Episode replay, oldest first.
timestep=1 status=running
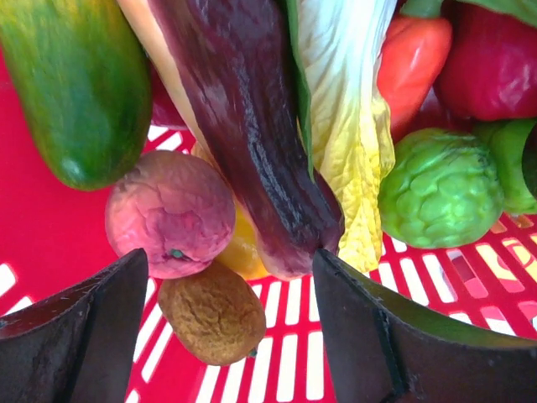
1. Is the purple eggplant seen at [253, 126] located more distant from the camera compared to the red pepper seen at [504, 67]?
No.
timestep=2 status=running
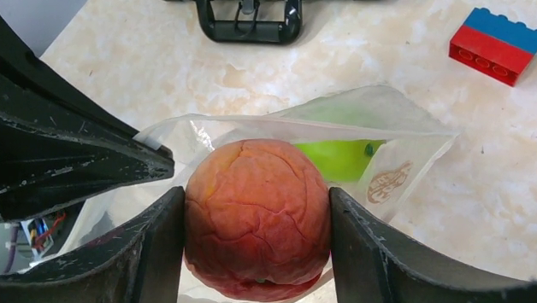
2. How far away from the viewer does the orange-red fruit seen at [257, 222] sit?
123 mm.
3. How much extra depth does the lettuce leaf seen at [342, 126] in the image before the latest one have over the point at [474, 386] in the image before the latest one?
134 mm.
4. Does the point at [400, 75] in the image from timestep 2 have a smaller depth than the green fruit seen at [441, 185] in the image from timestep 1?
No.
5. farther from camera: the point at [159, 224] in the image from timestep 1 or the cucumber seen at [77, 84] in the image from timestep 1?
The point at [159, 224] in the image from timestep 1.
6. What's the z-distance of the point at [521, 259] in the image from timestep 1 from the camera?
214 mm.
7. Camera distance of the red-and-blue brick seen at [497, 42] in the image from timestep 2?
312 mm.
